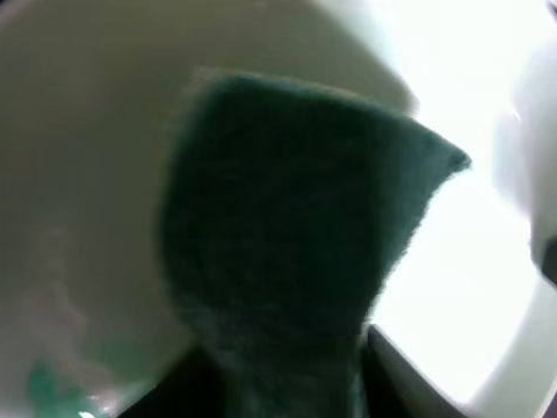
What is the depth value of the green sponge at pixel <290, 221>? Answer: around 87mm
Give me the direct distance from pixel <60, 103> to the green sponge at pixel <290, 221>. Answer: around 51mm
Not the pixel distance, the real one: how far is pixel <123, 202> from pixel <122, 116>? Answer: around 18mm
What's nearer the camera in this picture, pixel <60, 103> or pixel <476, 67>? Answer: pixel <60, 103>
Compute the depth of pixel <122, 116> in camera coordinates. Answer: around 77mm
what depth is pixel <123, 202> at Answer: around 81mm
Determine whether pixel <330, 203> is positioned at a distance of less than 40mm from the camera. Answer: no
